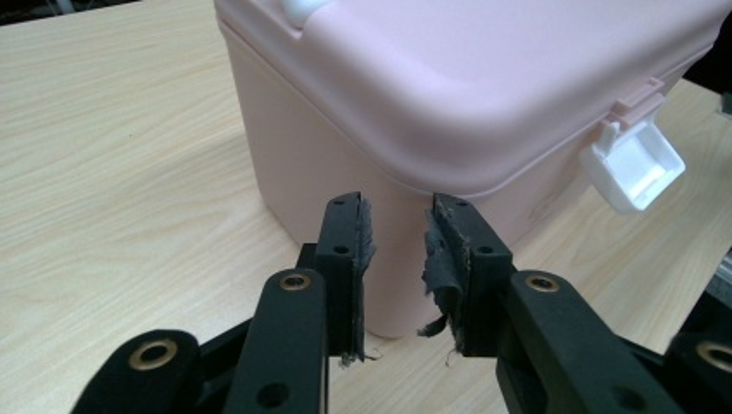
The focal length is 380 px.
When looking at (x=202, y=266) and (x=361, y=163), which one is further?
(x=202, y=266)

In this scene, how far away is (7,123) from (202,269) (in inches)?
8.71

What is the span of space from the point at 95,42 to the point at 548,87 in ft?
1.46

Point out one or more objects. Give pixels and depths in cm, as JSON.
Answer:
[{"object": "latch", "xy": [632, 164], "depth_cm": 15.5}, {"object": "box", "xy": [484, 95], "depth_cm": 10.3}]

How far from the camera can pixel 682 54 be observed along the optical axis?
0.553 ft

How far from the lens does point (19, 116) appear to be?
298mm

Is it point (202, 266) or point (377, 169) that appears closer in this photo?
point (377, 169)

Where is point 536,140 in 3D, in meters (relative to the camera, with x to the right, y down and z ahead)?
(0.054, -0.021, 0.118)

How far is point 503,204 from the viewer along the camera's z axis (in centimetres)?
13.3

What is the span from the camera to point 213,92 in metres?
0.34

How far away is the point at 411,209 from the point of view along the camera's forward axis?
0.11m

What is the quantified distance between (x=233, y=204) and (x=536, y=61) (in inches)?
8.18

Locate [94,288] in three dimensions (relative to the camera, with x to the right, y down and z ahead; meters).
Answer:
(-0.155, 0.046, 0.211)

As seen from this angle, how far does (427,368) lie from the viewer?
196 millimetres

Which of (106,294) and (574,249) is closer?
(106,294)

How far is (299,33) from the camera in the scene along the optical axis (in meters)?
0.12

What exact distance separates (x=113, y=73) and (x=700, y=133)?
1.846 feet

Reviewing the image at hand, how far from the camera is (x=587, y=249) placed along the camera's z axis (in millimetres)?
255
